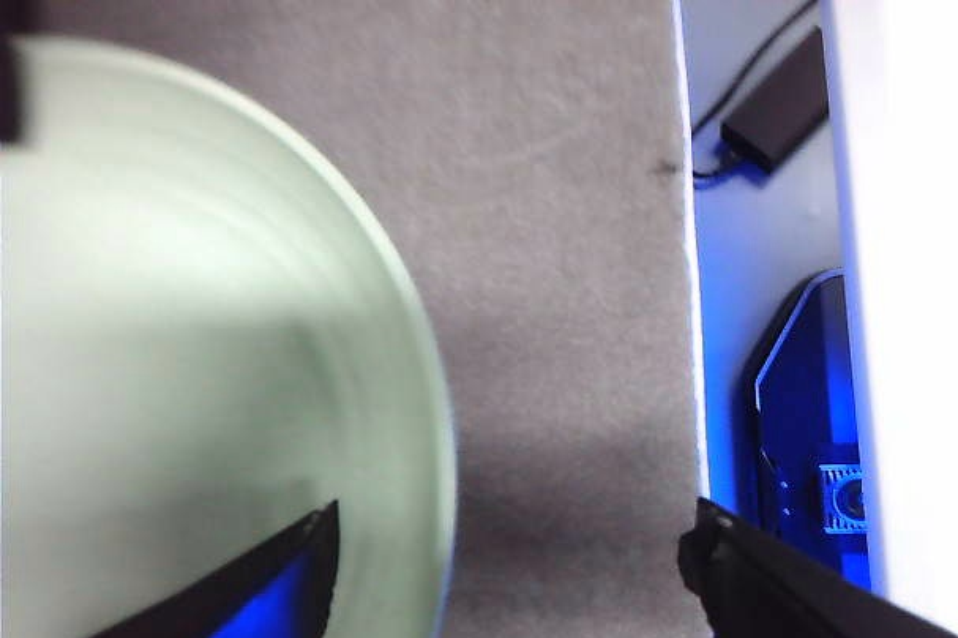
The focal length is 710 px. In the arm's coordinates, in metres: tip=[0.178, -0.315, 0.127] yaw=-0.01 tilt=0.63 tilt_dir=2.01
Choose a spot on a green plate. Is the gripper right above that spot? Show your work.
Green plate: at (134, 296)
Spot straight below the gripper: (620, 523)
Offset right in the picture ≈ -0.119 m
Offset up in the picture ≈ 0.064 m
Picture right, in the arm's axes = (cos(yaw), sin(yaw)) = (cos(-0.01), sin(-0.01)) = (1.000, -0.010)
Picture up, in the arm's axes = (-sin(yaw), cos(yaw)) = (0.010, 1.000)
Move = offset right · picture right + offset up · picture up = -0.119 · (1.000, -0.010) + 0.064 · (0.010, 1.000) = (-0.118, 0.065) m
Target = tip + move = (0.178, -0.315) + (-0.118, 0.065) = (0.060, -0.250) m
Distance to move = √((-0.118)² + 0.065²) = 0.135 m
Lined up (within 0.02 m)? 0.135 ≥ 0.02, so no
